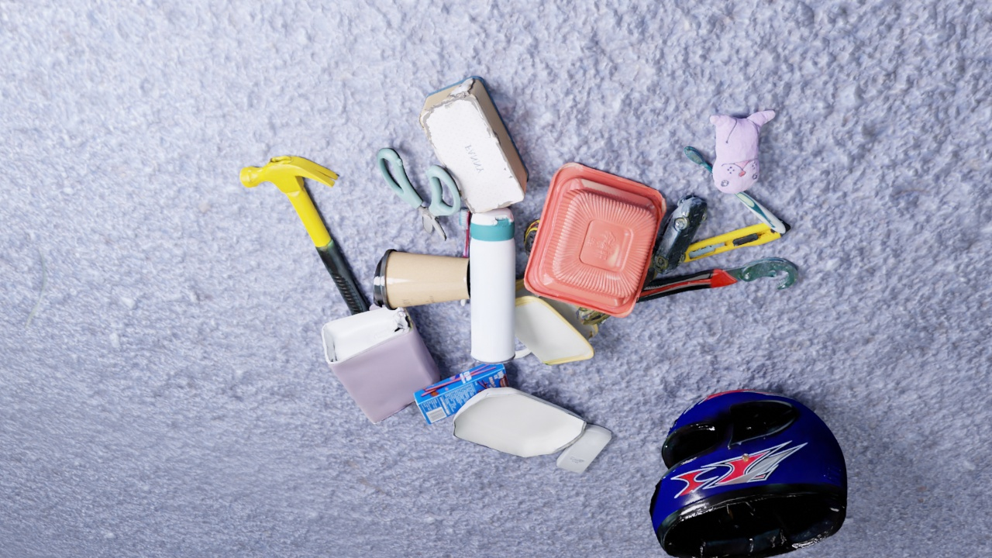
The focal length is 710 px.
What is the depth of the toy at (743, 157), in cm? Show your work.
Endpoints: (735, 117), (735, 194)
Physical size ~ 9.7 cm
Size in pixels = 194 - 117 = 77 px
Depth = focal length * physical size / size in pixels = 710 * 9.7 / 77 = 89.4 cm
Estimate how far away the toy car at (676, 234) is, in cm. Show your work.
Endpoints: (697, 196), (658, 272)
Physical size ~ 11.9 cm
Size in pixels = sqrt((697 - 658)**2 + (272 - 196)**2) = 85 px
Depth = focal length * physical size / size in pixels = 710 * 11.9 / 85 = 99.4 cm
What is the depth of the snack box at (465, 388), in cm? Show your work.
Endpoints: (418, 407), (505, 368)
Physical size ~ 16.2 cm
Size in pixels = sqrt((505 - 418)**2 + (407 - 368)**2) = 95 px
Depth = focal length * physical size / size in pixels = 710 * 16.2 / 95 = 121.1 cm
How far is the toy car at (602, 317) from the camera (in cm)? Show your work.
Endpoints: (580, 322), (657, 270)
Physical size ~ 13.5 cm
Size in pixels = sqrt((657 - 580)**2 + (322 - 270)**2) = 93 px
Depth = focal length * physical size / size in pixels = 710 * 13.5 / 93 = 103.1 cm
